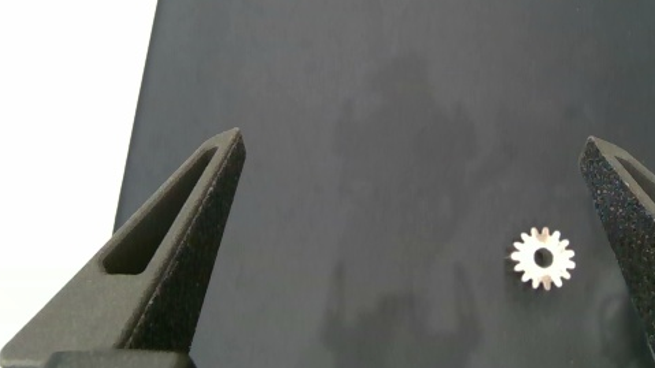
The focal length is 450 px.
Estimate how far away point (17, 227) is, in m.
0.428
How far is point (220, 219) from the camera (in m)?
0.106
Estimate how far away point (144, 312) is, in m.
0.070
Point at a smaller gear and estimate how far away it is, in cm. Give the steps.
Location: (542, 256)
Edge pixels: (529, 234), (558, 287)
Span in pixels = √((558 − 529)² + (287 − 234)²) = 60 px
Actual span ≈ 5.0 cm
Depth = focal length × actual span / span in pixels = 450 × 5.0 / 60 = 37.5 cm
